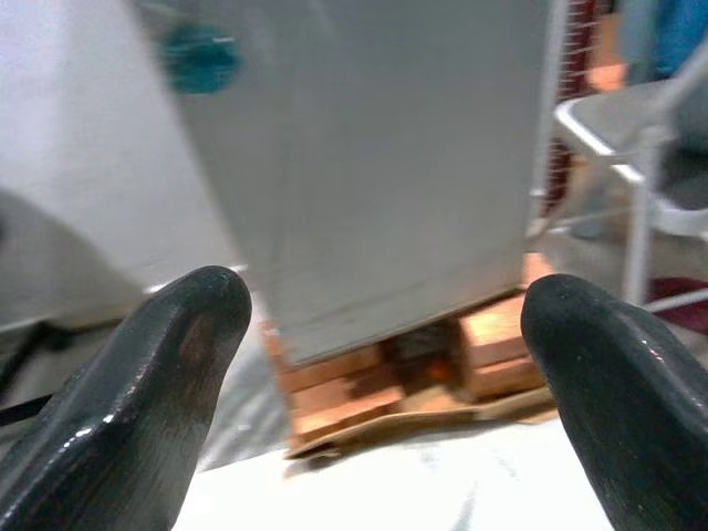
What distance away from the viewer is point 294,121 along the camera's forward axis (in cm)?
51.0

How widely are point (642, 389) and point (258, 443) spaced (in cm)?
93.7

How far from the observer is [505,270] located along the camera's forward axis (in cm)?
80.9

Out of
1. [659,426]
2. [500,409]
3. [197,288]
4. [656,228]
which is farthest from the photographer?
[500,409]

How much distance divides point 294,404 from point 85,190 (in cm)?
64.5

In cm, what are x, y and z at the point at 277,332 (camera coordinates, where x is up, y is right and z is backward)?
(-10.5, -12.4, -72.7)

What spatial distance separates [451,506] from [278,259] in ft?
1.71

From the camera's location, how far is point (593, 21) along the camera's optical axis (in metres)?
0.93

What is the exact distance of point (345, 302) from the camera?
28.65 inches

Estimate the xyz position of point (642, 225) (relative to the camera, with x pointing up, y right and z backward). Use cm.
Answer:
(6.6, 44.4, -68.8)

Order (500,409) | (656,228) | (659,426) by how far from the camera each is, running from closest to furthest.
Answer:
(659,426) < (656,228) < (500,409)

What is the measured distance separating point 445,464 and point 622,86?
828 millimetres

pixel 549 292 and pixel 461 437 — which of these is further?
pixel 461 437

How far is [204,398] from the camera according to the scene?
82 mm

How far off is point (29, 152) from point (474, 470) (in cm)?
106.5

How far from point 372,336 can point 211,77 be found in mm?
494

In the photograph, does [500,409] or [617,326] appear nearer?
[617,326]

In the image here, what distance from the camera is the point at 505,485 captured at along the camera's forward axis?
30.81 inches

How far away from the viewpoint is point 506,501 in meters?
0.76

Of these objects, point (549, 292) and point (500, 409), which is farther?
point (500, 409)

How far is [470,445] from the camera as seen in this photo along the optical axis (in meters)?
0.84

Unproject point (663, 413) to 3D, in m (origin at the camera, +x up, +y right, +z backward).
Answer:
(-0.020, 0.043, -0.061)

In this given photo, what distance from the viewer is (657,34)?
0.84m
